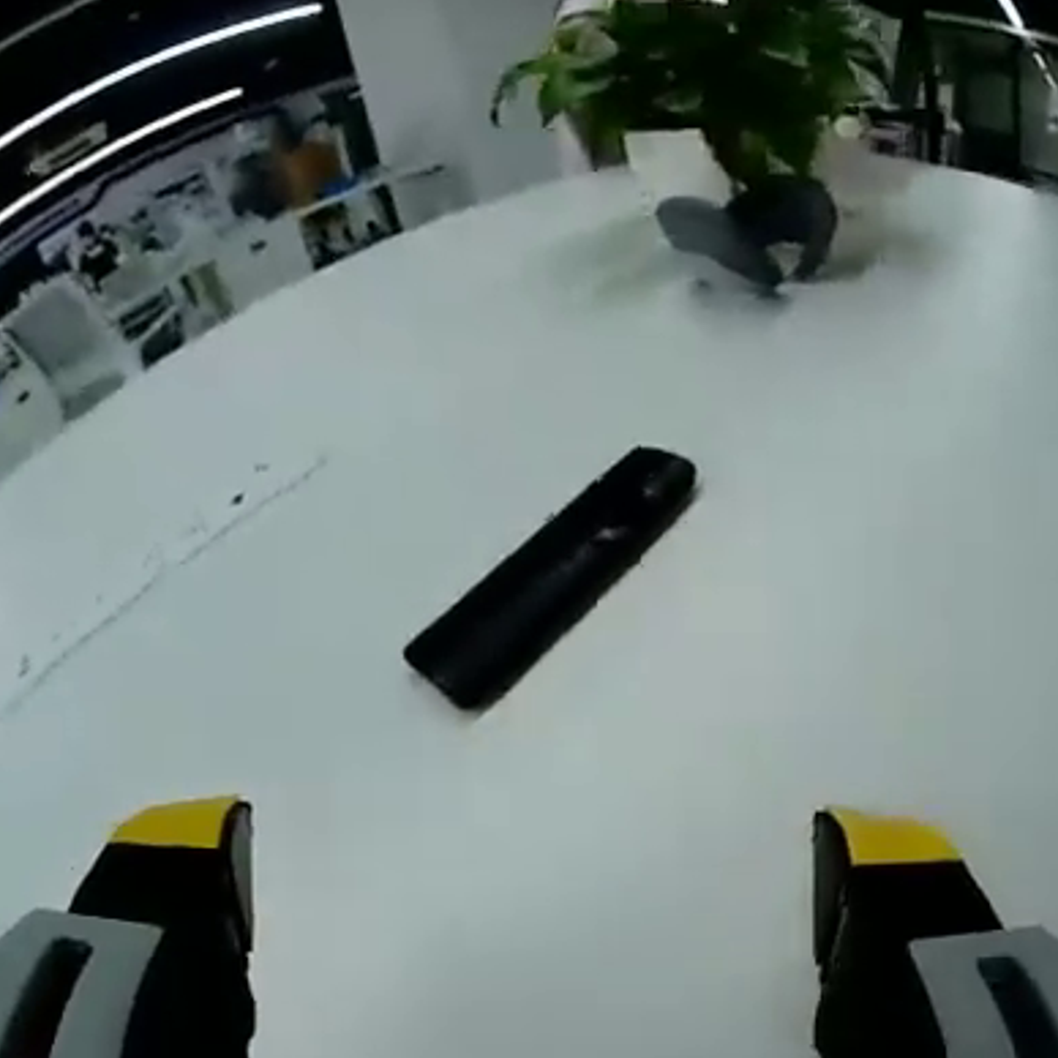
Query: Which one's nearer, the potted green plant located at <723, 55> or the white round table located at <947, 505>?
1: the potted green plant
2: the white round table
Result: 2
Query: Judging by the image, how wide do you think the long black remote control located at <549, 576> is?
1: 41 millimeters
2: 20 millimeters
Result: 1
